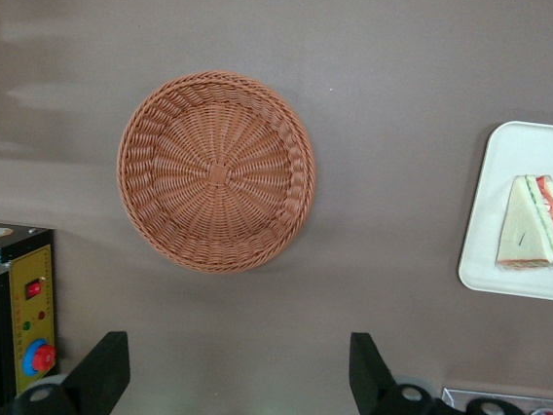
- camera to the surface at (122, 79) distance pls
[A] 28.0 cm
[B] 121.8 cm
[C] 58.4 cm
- [C] 58.4 cm
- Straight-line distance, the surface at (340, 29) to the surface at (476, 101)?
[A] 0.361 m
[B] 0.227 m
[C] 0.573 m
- [B] 0.227 m
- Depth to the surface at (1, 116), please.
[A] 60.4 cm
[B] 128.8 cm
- [A] 60.4 cm
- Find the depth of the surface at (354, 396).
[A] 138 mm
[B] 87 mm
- [A] 138 mm
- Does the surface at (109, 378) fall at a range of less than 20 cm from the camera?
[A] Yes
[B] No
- [A] Yes
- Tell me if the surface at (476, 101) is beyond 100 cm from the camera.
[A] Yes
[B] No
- [B] No
